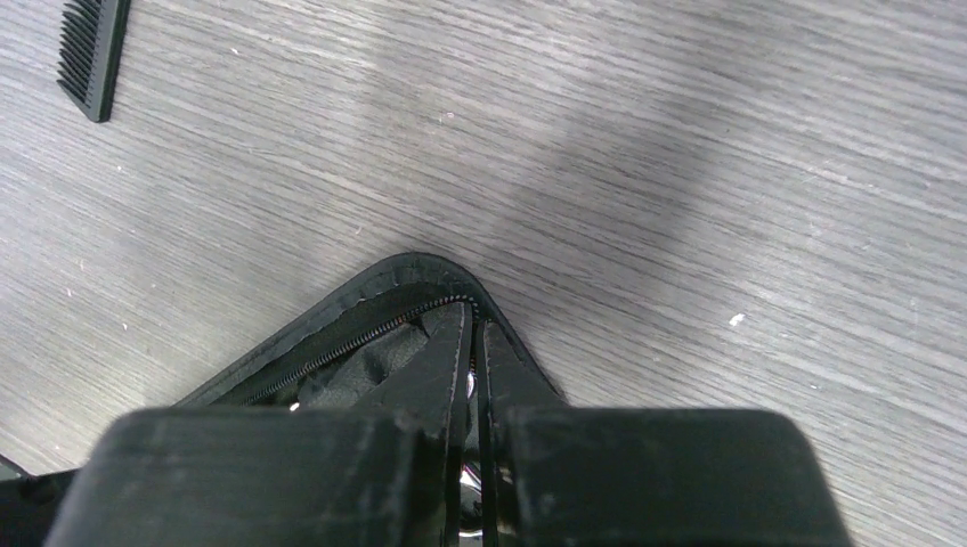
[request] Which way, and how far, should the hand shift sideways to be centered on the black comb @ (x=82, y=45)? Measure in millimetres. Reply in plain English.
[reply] The left/right displacement of the black comb @ (x=82, y=45) relative to the tool tip is 137 mm to the left.
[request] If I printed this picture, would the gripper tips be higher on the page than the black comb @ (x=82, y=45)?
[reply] No.
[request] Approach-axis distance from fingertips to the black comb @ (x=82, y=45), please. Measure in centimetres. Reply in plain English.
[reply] In the pointing direction, the distance still to close between the jaws and the black comb @ (x=82, y=45) is 8.7 cm.
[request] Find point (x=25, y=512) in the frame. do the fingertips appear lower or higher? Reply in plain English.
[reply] The fingertips are higher in the frame.
